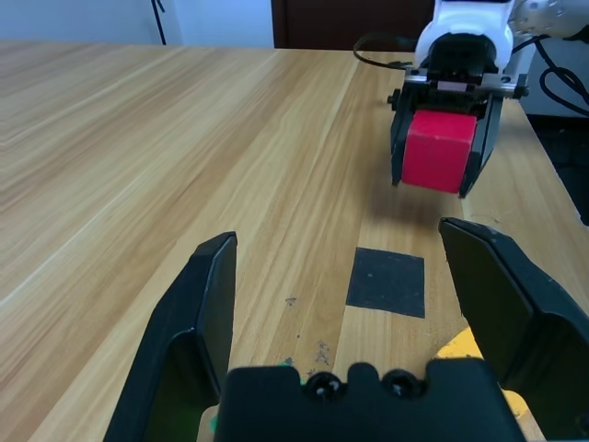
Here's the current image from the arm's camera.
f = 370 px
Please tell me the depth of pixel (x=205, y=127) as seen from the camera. approximately 0.441 m
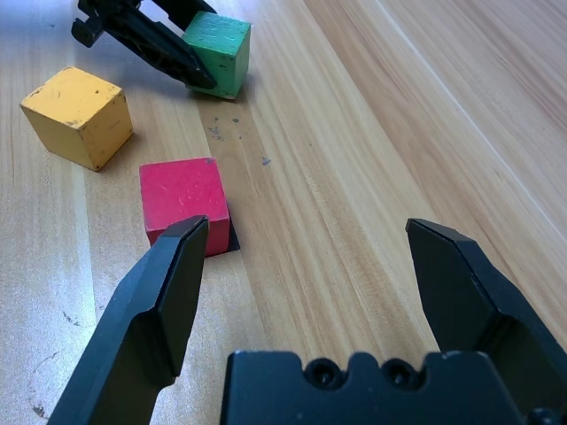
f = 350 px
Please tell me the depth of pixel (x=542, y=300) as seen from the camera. approximately 0.217 m
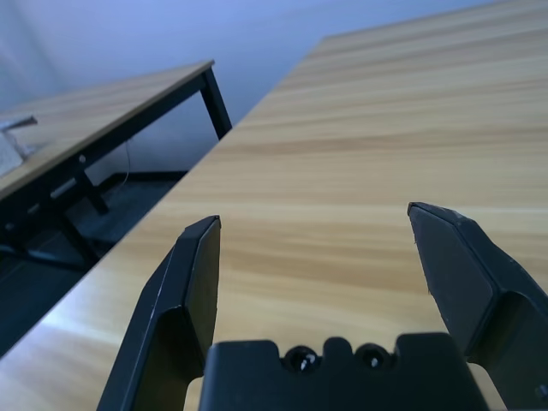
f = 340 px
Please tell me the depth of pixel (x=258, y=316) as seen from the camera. approximately 0.236 m
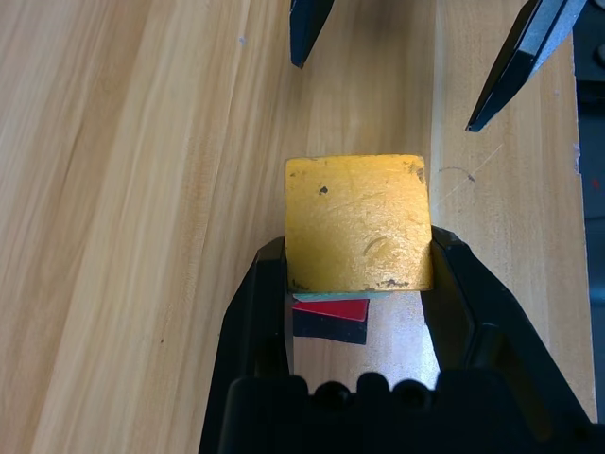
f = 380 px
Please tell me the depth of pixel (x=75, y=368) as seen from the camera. approximately 0.226 m
